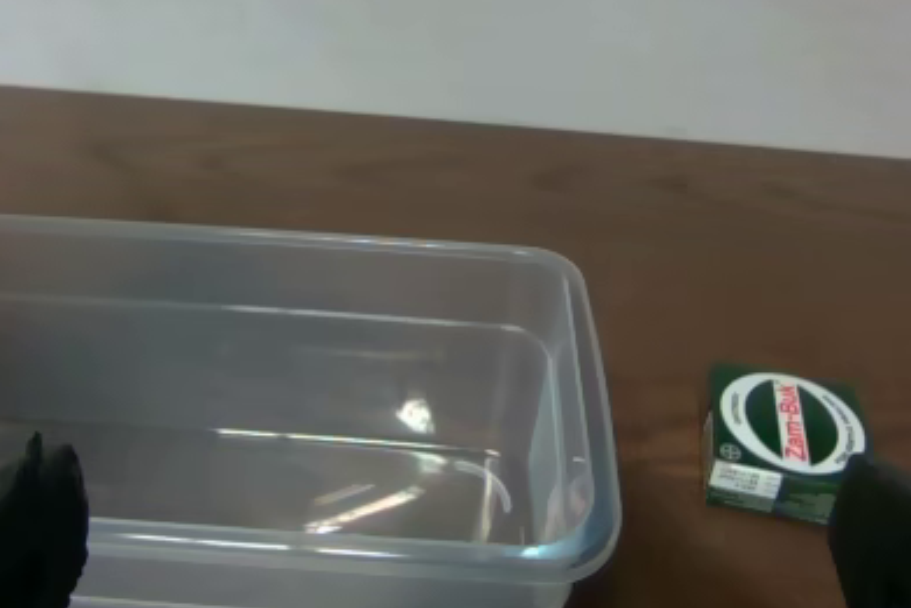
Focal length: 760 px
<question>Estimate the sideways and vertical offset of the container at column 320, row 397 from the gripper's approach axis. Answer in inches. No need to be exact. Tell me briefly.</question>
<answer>Move 2 inches left and 5 inches down.</answer>
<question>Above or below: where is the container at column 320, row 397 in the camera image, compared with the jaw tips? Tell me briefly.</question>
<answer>In the camera image, the container at column 320, row 397 is above the jaw tips.</answer>
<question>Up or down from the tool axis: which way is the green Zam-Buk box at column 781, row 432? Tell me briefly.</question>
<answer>Move the gripper down.</answer>
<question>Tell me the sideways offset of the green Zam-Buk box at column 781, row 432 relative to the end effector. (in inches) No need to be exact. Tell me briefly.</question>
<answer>5 inches right or so.</answer>
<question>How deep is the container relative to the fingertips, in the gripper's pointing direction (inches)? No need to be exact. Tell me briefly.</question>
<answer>7 inches more.</answer>
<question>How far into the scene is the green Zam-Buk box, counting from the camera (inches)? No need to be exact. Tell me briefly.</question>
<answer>It's about 12 inches away.</answer>
